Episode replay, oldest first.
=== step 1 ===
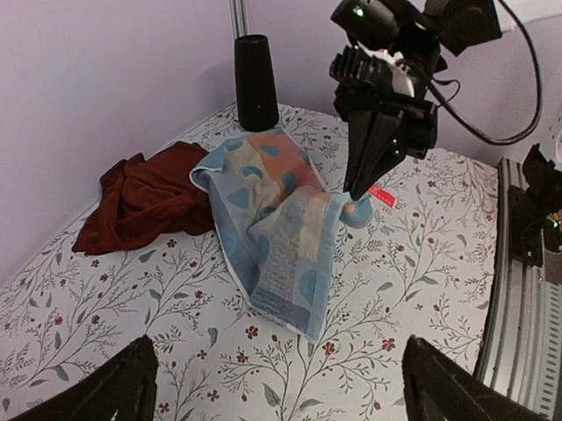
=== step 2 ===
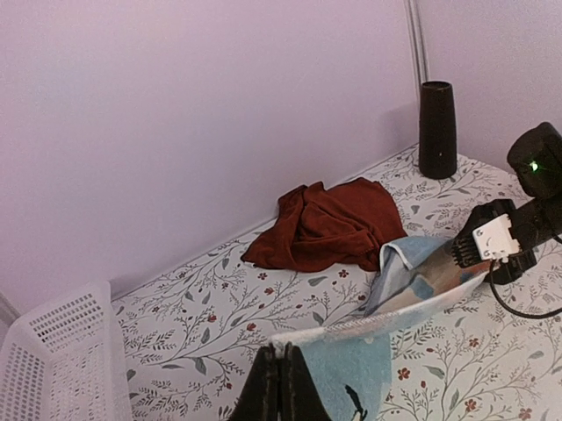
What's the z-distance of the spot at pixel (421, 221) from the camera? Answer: 20.8 inches from the camera.
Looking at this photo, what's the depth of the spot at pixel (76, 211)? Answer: 18.7 inches from the camera.
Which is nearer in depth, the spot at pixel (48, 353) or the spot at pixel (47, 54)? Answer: The spot at pixel (47, 54) is nearer the lens.
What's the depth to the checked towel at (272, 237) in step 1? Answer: About 13.4 inches.
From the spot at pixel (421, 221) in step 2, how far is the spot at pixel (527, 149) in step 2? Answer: They're about 12.0 inches apart.
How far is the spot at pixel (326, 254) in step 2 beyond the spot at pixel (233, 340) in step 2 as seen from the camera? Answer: 3.1 inches.
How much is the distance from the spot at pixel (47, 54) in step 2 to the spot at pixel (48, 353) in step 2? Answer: That's roughly 21.8 inches.
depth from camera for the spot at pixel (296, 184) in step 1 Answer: Close to 21.0 inches.
